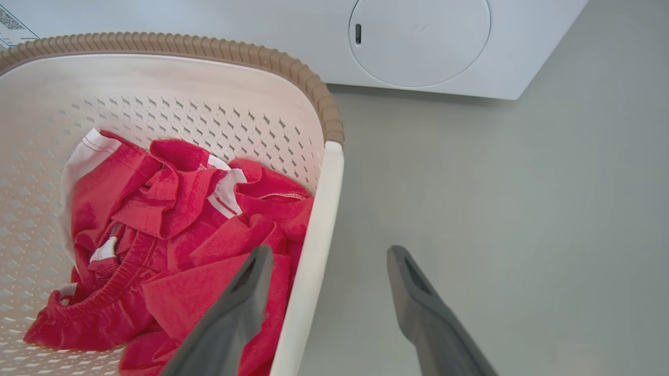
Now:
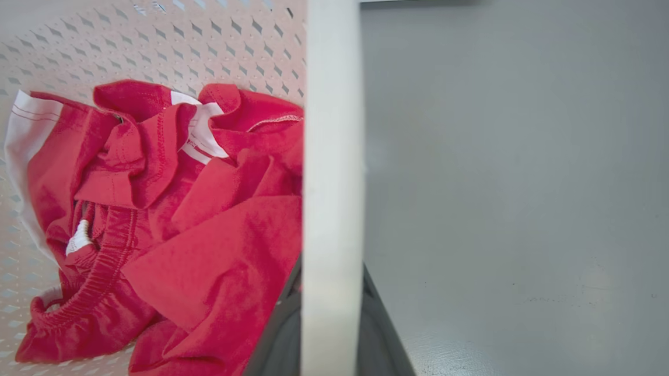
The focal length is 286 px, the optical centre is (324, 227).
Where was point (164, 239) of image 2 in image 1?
[179, 267]
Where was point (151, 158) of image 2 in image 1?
[182, 201]
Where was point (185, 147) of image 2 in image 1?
[209, 197]
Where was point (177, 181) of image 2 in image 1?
[197, 222]
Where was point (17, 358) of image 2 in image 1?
[25, 338]
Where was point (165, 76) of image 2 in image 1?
[209, 144]
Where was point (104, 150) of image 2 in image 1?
[145, 186]
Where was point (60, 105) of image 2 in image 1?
[119, 143]
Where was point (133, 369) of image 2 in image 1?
[123, 367]
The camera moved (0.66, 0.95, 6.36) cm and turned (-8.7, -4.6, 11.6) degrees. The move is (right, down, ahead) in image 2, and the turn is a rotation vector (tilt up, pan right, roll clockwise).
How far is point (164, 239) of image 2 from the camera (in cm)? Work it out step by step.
Match in image 1: (179, 267)
Lens distortion: small
Corrected for the turn = (179, 267) rotated by (8.7, 4.6, -11.6) degrees = (215, 248)
Parallax in x = 215 - 164 = 51 px
Pixels from centre = 215 - 324 = -109 px
Depth = (focal length * move right - pixels from centre * move ahead) / parallax = (286 * 0.66 - (-109) * 6.36) / 51 = (188.76 - (-693.24)) / 51 = 882 / 51 = 17.3 cm
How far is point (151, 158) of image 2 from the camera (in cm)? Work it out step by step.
Match in image 1: (182, 201)
Lens distortion: small
Corrected for the turn = (182, 201) rotated by (8.7, 4.6, -11.6) degrees = (201, 185)
Parallax in x = 201 - 151 = 50 px
Pixels from centre = 201 - 324 = -123 px
Depth = (focal length * move right - pixels from centre * move ahead) / parallax = (286 * 0.66 - (-123) * 6.36) / 50 = (188.76 - (-782.28)) / 50 = 971.04 / 50 = 19.4 cm
